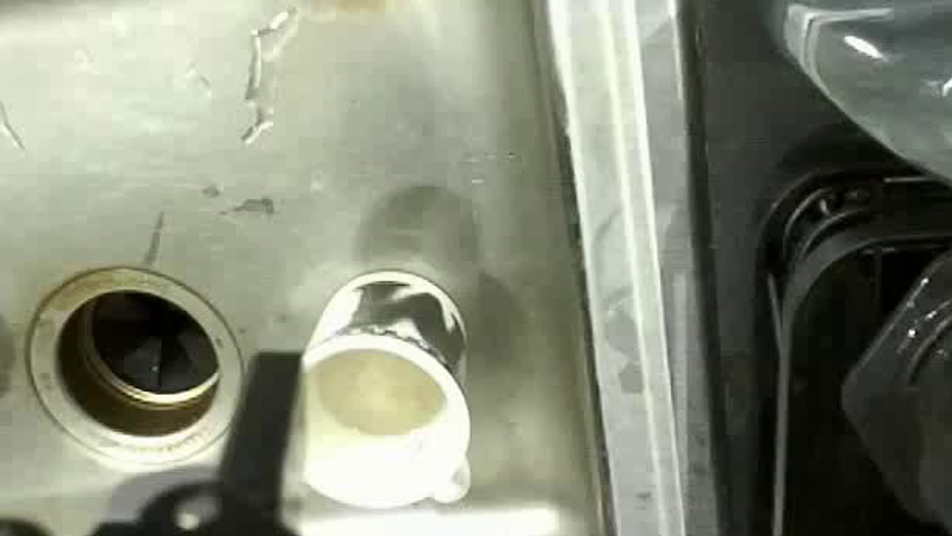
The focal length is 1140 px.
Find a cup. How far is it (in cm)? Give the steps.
Pixel: (385, 423)
Endpoints: (385, 272), (385, 508)
Size in the image = 508 - 272 = 236 px
Actual size ≈ 10.8 cm
Depth = focal length × actual size / size in the image = 1140 × 10.8 / 236 = 52.2 cm
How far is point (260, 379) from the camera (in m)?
0.14
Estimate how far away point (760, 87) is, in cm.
38.3
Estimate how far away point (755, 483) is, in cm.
41.5
